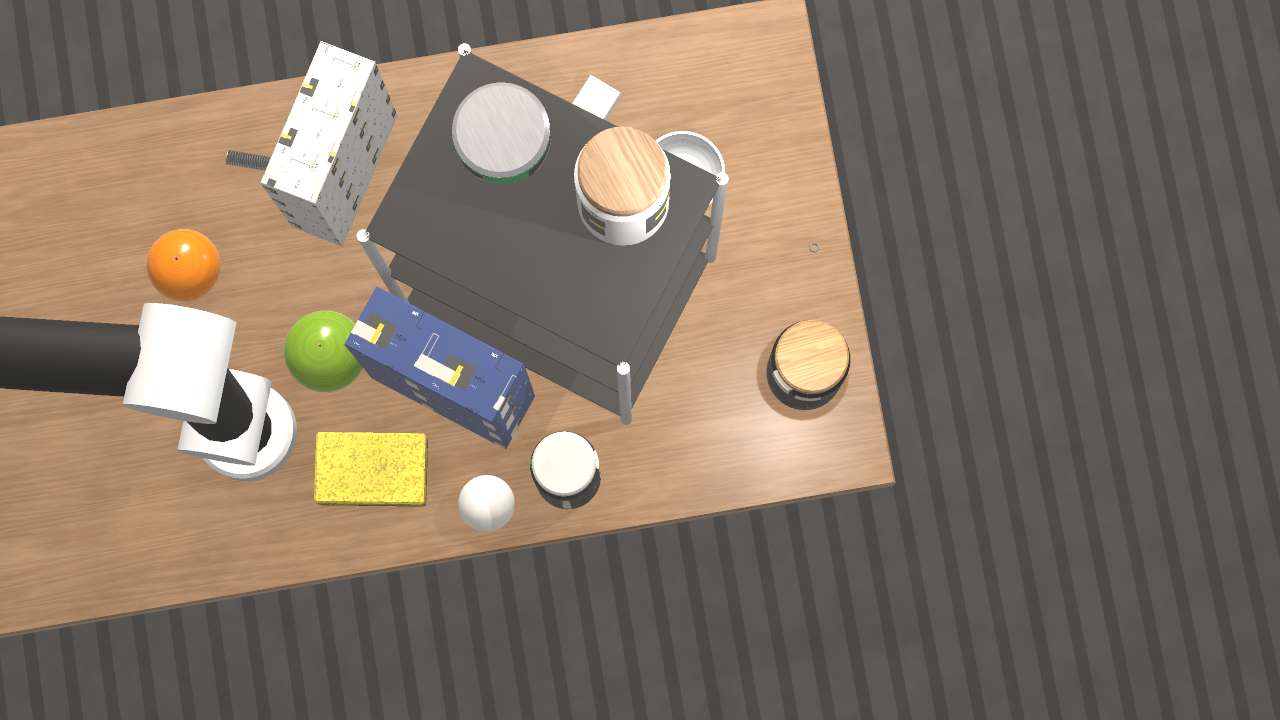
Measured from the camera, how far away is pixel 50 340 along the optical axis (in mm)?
1831

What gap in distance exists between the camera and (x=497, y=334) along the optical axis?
2.353 metres

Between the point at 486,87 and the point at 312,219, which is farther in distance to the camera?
the point at 312,219

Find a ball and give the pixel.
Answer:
(486, 503)

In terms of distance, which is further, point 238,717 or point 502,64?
point 238,717

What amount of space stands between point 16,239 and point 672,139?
68.7 centimetres

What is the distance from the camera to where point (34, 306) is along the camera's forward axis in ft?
7.760

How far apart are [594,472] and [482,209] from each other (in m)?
0.322

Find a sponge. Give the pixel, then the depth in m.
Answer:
(371, 469), 2.310 m

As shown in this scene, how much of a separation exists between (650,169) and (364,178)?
1.770ft

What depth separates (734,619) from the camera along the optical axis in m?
2.958

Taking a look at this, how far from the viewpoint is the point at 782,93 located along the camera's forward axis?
239.8 cm

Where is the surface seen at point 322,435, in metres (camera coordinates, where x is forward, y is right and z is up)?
(2.316, -0.320, -0.076)

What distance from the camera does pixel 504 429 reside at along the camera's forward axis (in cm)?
224.2

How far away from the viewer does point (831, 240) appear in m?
2.374

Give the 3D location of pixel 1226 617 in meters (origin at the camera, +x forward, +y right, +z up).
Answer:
(2.957, 0.756, -0.332)

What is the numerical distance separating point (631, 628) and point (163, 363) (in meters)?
1.253

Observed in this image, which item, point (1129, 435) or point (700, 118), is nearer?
point (700, 118)

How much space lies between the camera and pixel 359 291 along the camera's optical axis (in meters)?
2.367
